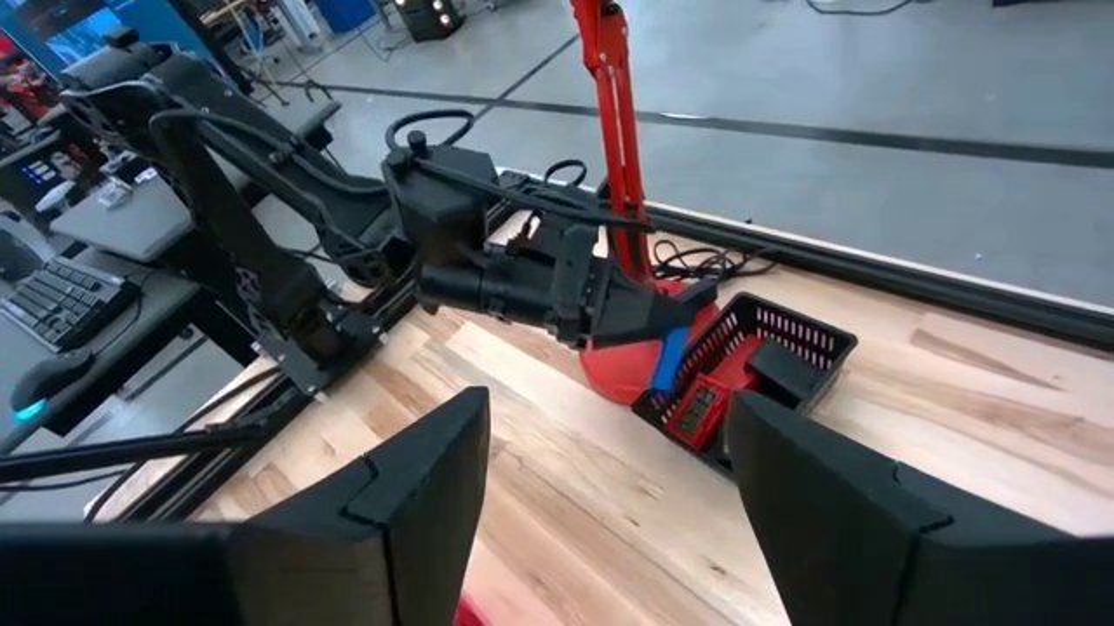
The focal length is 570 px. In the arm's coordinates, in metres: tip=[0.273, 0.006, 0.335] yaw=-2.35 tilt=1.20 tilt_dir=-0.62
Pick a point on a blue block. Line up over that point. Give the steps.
Blue block: pixel (671, 359)
Spot straight below the gripper: below the picture
Gap right in the picture ≈ -0.021 m
Gap up in the picture ≈ 0.227 m
Picture right, in the arm's axes = (cos(yaw), sin(yaw)) = (cos(-2.35), sin(-2.35)) = (-0.703, -0.711)
Picture up, in the arm's axes = (-sin(yaw), cos(yaw)) = (0.711, -0.703)
Move = gap right × picture right + gap up × picture up = -0.021 × (-0.703, -0.711) + 0.227 × (0.711, -0.703) = (0.176, -0.145) m
Target = tip + move = (0.273, 0.006) + (0.176, -0.145) = (0.449, -0.139) m
Distance to move = √(0.176² + (-0.145)²) = 0.228 m
Lined up before the move (within 0.02 m)? 0.228 ≥ 0.02, so no
